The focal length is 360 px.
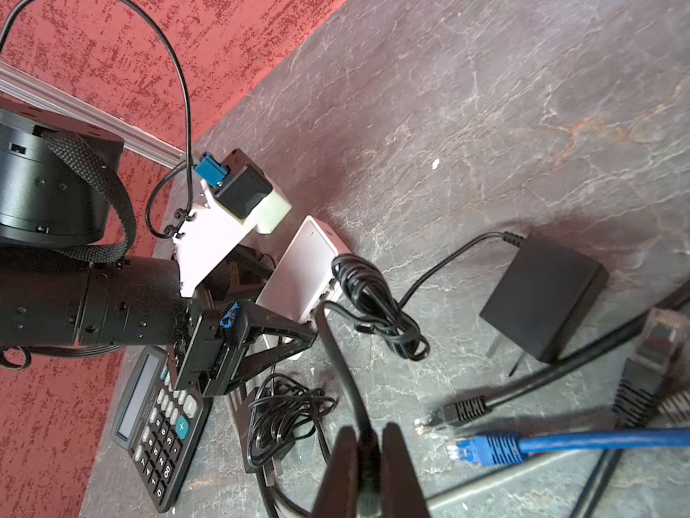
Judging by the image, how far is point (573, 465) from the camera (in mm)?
158

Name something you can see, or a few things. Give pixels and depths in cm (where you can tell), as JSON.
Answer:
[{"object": "calculator", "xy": [161, 423], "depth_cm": 42.6}, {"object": "black power adapter", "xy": [543, 296], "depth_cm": 16.8}, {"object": "switch", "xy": [307, 262], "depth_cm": 31.4}, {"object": "blue cable plug", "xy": [488, 451]}, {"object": "black plug", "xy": [368, 501], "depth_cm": 8.7}]

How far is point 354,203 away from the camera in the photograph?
31.8 centimetres

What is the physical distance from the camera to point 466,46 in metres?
0.270

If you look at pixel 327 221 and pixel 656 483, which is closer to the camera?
pixel 656 483

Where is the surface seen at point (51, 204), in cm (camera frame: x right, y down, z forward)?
(-15.2, -2.7, 19.4)

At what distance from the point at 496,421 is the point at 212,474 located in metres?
0.297

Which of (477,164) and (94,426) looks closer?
(477,164)

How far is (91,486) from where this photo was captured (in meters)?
0.599

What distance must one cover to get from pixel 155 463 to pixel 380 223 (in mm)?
357

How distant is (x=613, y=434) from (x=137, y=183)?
892 mm

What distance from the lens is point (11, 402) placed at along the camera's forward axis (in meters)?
0.618

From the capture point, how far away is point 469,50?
266 mm

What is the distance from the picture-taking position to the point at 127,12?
0.524 m

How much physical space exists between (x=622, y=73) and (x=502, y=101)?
67 millimetres

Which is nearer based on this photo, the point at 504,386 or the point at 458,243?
the point at 504,386

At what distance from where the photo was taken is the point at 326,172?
36.5cm

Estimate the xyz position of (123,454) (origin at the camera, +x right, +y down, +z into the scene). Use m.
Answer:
(-0.315, 0.260, 0.543)
